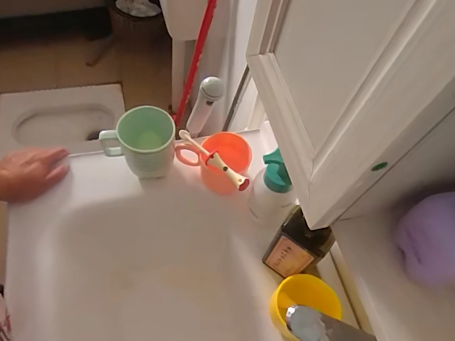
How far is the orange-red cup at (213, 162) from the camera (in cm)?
55.6
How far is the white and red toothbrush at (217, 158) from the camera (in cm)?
51.8
